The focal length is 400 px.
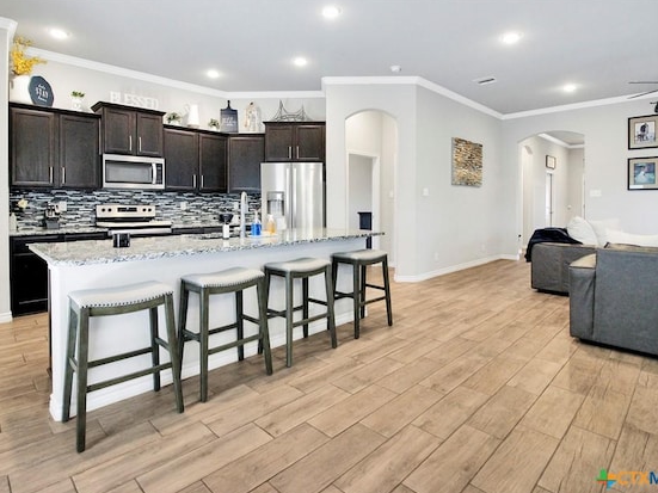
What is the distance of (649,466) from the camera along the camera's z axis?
1.75m

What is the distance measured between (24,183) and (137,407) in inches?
128

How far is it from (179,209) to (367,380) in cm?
414

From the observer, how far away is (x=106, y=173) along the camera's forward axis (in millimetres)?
4599

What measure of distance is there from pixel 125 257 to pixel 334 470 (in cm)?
148

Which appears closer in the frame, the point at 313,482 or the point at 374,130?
the point at 313,482

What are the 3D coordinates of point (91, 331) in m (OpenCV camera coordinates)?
(-1.31, 0.47, 2.15)

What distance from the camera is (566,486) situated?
1611mm

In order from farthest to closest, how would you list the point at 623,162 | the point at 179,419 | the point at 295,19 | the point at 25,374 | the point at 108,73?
the point at 623,162, the point at 108,73, the point at 295,19, the point at 25,374, the point at 179,419

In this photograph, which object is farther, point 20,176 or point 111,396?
point 20,176

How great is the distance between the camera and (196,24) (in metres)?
3.90

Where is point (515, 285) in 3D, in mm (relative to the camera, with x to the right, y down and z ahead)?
(2563, 546, 5584)

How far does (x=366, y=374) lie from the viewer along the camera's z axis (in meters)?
2.66

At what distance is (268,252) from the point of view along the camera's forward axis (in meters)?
3.09

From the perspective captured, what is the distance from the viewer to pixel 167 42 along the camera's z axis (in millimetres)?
4290

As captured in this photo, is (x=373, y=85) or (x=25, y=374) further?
(x=373, y=85)

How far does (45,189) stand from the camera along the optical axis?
14.5 ft

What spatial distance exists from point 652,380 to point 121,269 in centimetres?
338

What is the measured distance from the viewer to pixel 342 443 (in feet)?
6.15

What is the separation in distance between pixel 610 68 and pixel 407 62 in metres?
2.74

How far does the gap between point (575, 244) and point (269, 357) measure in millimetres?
4266

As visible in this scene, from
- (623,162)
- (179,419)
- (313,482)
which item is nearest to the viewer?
(313,482)

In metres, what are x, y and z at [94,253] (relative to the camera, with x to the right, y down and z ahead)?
(-1.28, 0.04, 2.14)
